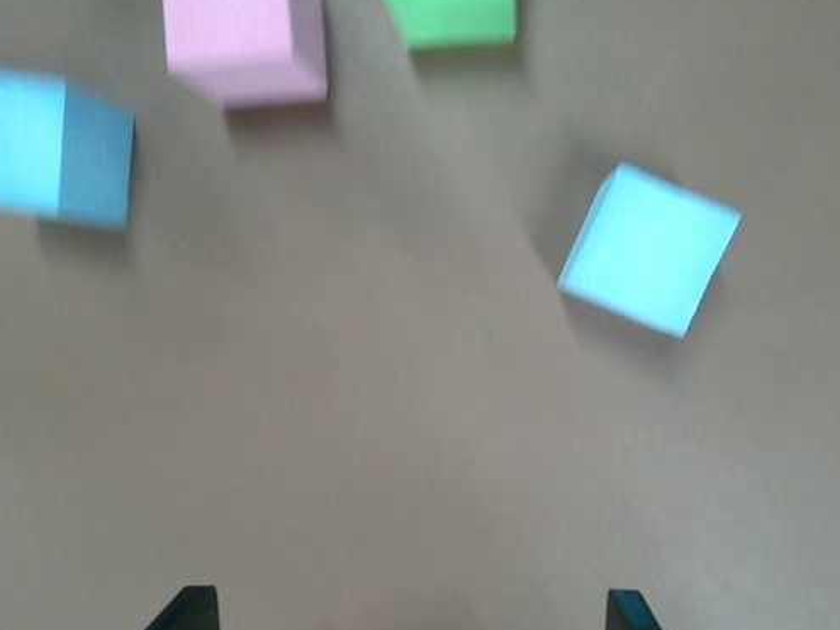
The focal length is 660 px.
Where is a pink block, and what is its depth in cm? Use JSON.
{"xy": [246, 28], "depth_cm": 30.7}
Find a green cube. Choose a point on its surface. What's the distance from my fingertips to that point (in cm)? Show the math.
Where the fingertips would meet: at (412, 626), depth ~ 16.4 cm
Green cube: at (448, 0), depth ~ 30.8 cm
Ahead = object depth - fingertip depth = 30.8 - 16.4 = 14.4 cm
Right of the fingertips ~ 0.8 cm
Down from the fingertips ~ -23.9 cm
Total distance = sqrt(ahead**2 + right**2 + down**2) = sqrt(14.4**2 + 0.8**2 + (-23.9)**2) = 27.9 cm
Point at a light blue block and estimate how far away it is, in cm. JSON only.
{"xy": [43, 143], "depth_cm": 32.4}
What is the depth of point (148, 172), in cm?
38.1
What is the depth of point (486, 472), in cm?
38.5
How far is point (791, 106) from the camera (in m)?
0.344
